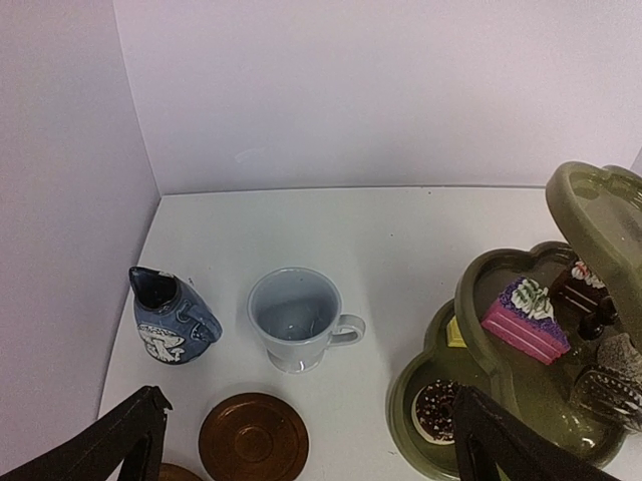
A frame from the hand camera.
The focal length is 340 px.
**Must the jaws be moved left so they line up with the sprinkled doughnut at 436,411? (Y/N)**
N

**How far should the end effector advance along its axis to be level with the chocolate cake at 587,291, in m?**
0.126 metres or so.

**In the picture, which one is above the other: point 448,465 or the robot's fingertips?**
In the picture, the robot's fingertips are above point 448,465.

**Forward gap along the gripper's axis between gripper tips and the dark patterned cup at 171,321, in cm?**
About 19.1 centimetres along the axis.

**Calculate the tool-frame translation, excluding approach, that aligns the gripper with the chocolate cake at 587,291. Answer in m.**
The alignment correction needed for the chocolate cake at 587,291 in the end effector's frame is 0.241 metres to the right and 0.055 metres down.

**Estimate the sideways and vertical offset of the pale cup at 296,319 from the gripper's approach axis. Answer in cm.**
The in-plane displacement from the gripper axis to the pale cup at 296,319 amounts to 1.7 centimetres to the left and 14.9 centimetres down.

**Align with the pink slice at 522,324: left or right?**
Easy: right.

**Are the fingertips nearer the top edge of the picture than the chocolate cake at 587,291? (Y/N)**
N.

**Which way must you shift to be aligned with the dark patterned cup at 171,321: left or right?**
I'm going with left.

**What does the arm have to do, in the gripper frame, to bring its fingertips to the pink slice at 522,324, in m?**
The fingertips will meet the pink slice at 522,324 after a gripper-frame move of 0.151 metres to the right, 0.059 metres down and 0.100 metres forward.

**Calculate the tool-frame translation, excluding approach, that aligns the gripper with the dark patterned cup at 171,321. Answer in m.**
Move the gripper 0.144 metres to the left and 0.129 metres down.

